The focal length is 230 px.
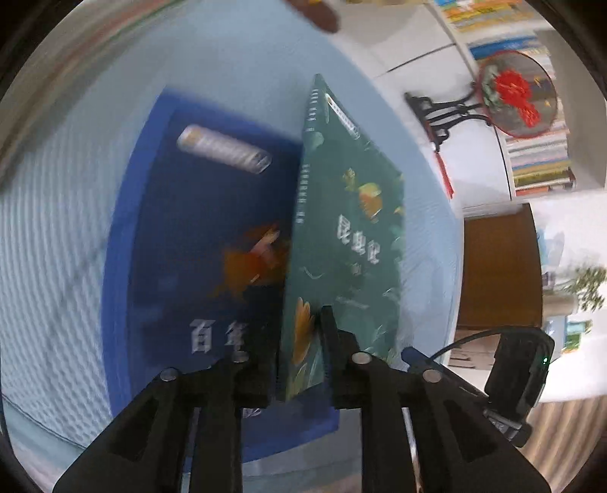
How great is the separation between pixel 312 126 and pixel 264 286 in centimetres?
10.6

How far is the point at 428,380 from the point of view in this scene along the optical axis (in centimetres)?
6.0

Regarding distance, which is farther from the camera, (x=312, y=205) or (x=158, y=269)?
(x=312, y=205)

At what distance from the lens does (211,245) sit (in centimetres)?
11.1

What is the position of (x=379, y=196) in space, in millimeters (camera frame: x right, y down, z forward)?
(73, -52, 201)

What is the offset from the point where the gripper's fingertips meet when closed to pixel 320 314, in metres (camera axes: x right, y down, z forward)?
(0.011, 0.000, 0.000)

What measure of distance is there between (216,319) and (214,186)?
69mm

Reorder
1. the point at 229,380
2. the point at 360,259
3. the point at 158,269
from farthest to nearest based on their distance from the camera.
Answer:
the point at 360,259
the point at 158,269
the point at 229,380

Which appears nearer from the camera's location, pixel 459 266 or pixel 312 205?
pixel 312 205

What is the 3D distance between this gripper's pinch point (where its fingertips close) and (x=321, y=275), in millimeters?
26

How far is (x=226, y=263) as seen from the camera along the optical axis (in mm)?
116

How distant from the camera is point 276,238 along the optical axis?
137 millimetres

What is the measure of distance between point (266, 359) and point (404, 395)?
0.172ft

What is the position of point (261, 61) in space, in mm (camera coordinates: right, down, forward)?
(-32, -155, 139)

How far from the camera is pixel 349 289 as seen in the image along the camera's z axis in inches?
6.13

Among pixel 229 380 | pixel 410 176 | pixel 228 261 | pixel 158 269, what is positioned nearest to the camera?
pixel 229 380

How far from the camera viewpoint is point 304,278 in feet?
0.396

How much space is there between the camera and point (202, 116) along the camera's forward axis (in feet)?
0.359

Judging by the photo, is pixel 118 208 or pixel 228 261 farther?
pixel 228 261

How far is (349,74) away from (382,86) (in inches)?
4.99

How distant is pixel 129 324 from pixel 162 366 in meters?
0.026

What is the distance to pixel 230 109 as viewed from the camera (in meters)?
0.121

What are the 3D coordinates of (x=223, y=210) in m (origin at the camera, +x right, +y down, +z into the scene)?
(-0.041, -0.022, 0.116)

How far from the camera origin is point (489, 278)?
1.590ft

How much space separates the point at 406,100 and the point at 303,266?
0.476 metres

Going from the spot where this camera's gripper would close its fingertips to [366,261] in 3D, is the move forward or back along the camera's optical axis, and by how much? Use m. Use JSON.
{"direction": "forward", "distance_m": 0.043}

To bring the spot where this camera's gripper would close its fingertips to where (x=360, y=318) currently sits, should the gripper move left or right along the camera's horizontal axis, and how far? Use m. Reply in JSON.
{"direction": "right", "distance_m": 0.044}
